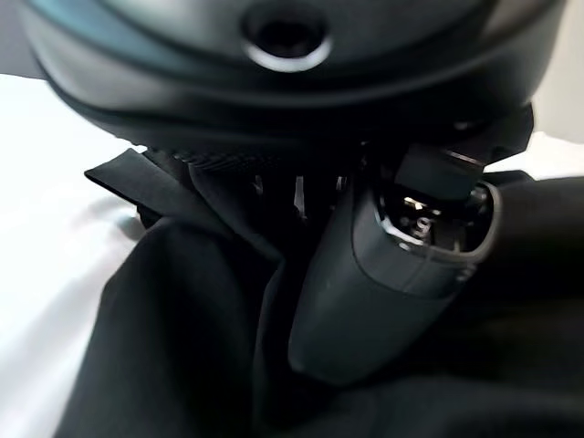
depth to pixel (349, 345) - 72 millimeters.
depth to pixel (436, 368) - 72 millimeters.
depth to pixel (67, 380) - 110 millimeters.
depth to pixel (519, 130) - 61 millimeters.
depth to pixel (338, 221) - 66 millimeters.
